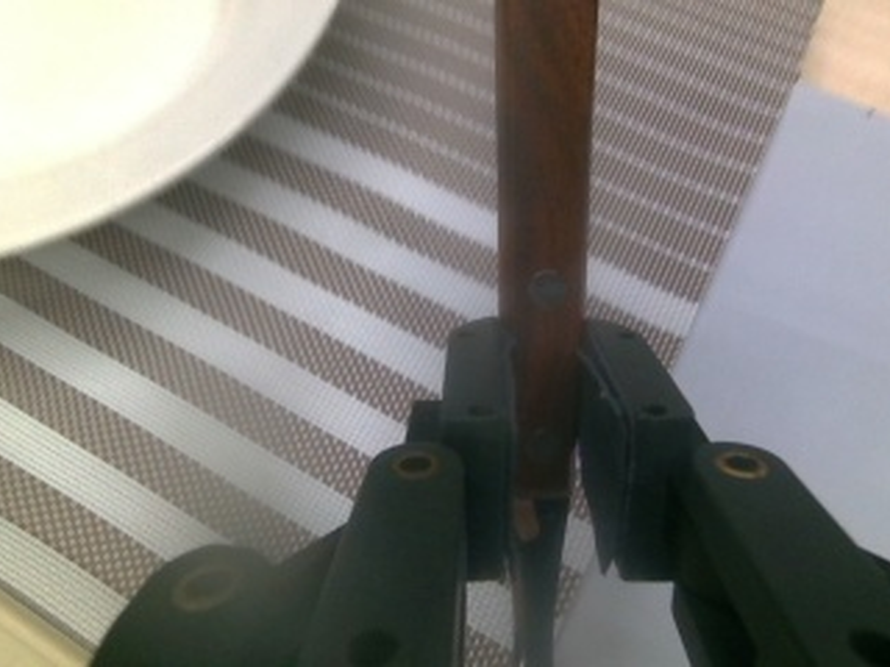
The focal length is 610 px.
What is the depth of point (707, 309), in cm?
16.7
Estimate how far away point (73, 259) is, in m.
0.173
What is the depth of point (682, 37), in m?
0.206
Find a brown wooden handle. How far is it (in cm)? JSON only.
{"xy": [546, 29], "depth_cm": 7.2}
